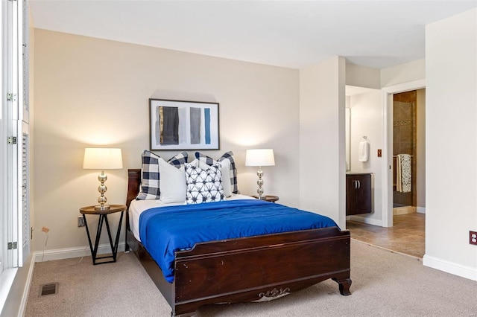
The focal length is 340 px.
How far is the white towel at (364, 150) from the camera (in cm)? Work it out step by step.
Edges: (364, 139), (363, 162)
True size: about 36.6 cm
Apparent size = sqrt((364 - 363)^2 + (162 - 139)^2) = 23 px
Distance = focal length * true size / apparent size = 340 * 36.6 / 23 = 541.0 cm
